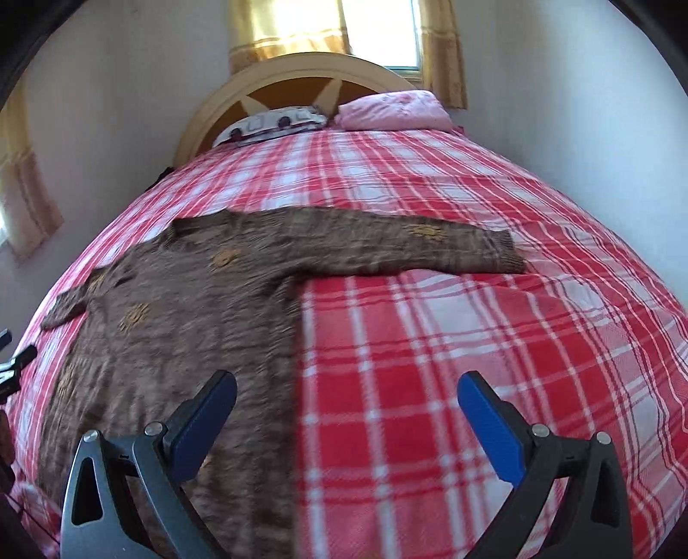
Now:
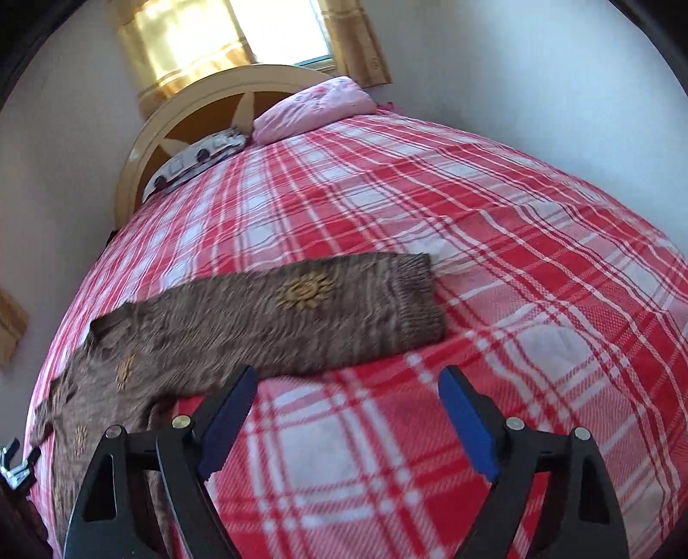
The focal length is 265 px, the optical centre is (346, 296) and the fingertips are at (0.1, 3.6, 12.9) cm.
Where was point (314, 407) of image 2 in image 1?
[450, 288]
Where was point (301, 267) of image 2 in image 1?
[419, 219]
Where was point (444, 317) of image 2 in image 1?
[523, 262]
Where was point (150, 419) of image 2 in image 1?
[280, 287]
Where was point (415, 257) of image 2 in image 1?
[502, 232]
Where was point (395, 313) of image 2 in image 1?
[497, 252]
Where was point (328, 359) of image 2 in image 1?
[458, 264]
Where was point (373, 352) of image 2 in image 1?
[487, 267]
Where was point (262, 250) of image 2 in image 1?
[376, 203]
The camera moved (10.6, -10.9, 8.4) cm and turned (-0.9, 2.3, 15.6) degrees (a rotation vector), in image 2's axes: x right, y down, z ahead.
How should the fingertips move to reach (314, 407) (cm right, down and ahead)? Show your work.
Same point in image 1: (450, 288)
Lens distortion: small
Without the rotation = (450, 288) rotated by (0.9, -2.3, -15.6) degrees = (432, 258)
Parallax in y = 258 - 407 = -149 px
Pixels from centre = 258 - 296 = -38 px
Depth = (focal length * move down - pixels from centre * move ahead) / parallax = (265 * (-10.9) - (-38) * 8.4) / (-149) = (-2888.5 - (-319.2)) / (-149) = -2569.3 / (-149) = 17.2 cm
Right of the camera ≈ -2.2 cm
Down from the camera ≈ 7.7 cm
Offset = (right, down, depth) - fingertips = (-2.2, 7.7, 17.2) - (0.1, 3.6, 12.9) = (-2.3, 4.1, 4.3) cm
Between the fingers? no
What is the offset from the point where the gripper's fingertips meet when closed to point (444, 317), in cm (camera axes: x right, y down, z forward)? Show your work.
Same point in image 1: (523, 262)
Lens distortion: too large to triangulate
Estimated depth ≈ 17.5 cm
Right of the camera ≈ 6.8 cm
Down from the camera ≈ 1.5 cm
Offset = (right, down, depth) - fingertips = (6.8, 1.5, 17.5) - (0.1, 3.6, 12.9) = (6.7, -2.1, 4.6) cm
Between the fingers? no
